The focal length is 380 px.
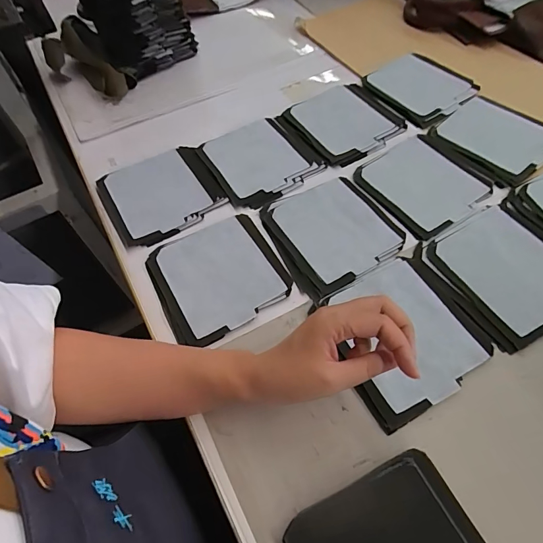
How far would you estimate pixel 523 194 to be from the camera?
1.503ft

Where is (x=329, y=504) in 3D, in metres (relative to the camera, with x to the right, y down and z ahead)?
(0.045, 0.182, 0.296)

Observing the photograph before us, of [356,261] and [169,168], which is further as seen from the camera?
[169,168]

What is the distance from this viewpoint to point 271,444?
330 millimetres

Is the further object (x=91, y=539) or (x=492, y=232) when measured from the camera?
(x=492, y=232)

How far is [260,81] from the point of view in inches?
24.44

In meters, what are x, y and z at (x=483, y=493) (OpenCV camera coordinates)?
(0.172, 0.180, 0.307)

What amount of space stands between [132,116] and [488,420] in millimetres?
607

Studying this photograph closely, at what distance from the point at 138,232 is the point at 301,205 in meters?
0.201

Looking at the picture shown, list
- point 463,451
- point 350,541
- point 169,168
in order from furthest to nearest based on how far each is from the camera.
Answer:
point 169,168 → point 463,451 → point 350,541

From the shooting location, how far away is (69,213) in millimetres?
700

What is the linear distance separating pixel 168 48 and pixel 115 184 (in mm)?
292

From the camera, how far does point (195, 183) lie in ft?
1.642

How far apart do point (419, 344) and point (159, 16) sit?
2.008 feet

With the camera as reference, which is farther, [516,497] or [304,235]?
[304,235]

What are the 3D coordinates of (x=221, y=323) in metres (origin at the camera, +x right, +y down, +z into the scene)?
(-0.051, 0.053, 0.387)

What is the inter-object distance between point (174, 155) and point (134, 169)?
0.190 ft

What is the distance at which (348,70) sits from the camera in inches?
24.32

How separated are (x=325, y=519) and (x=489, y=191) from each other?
1.332ft

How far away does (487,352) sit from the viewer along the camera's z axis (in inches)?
14.08

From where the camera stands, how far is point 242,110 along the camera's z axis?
0.575m

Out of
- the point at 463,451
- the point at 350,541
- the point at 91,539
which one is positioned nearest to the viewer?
the point at 91,539

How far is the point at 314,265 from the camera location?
1.390ft
